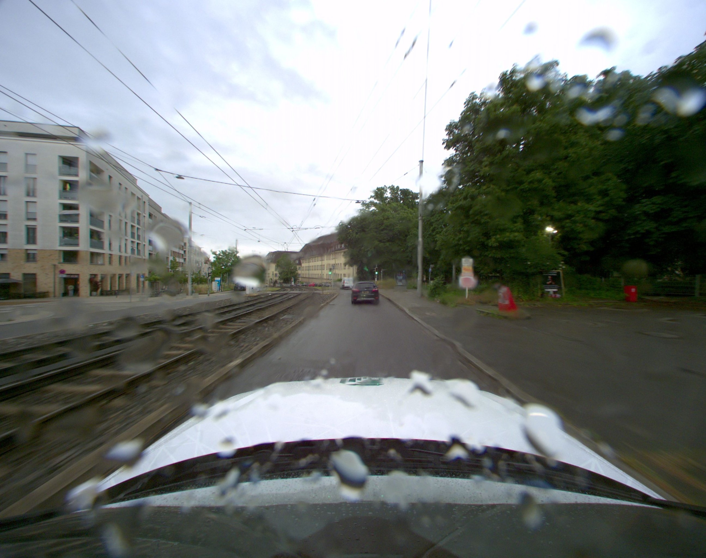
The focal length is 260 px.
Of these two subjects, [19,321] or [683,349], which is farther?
[19,321]

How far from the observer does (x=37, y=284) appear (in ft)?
106

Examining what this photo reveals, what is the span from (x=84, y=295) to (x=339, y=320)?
4128cm

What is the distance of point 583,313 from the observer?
9.90 meters

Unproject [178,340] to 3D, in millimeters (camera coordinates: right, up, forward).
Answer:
(-4800, -1672, 7062)

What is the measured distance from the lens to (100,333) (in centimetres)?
843

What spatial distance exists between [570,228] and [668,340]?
9.52m

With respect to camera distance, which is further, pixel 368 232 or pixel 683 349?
pixel 368 232

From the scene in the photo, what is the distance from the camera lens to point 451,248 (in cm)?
1631

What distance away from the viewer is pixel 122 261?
4374cm

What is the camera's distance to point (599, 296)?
14.2m

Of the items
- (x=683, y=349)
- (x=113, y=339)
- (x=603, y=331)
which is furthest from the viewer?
(x=113, y=339)

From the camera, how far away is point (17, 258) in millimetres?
32159

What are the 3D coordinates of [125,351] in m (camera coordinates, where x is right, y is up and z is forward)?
(-4.94, -1.54, 5.61)

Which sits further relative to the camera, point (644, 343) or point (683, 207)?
point (683, 207)

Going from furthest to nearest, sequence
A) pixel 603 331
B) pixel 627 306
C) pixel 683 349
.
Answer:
pixel 627 306 > pixel 603 331 > pixel 683 349

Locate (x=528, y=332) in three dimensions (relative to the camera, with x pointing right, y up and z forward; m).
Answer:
(4.49, -1.43, 6.97)

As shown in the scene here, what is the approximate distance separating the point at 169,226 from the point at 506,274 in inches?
3370

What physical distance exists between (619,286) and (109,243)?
57.9 meters

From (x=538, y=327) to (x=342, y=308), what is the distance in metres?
8.51

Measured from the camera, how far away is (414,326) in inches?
333

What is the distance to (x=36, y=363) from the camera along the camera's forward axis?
17.9ft

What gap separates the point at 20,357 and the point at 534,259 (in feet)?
59.8
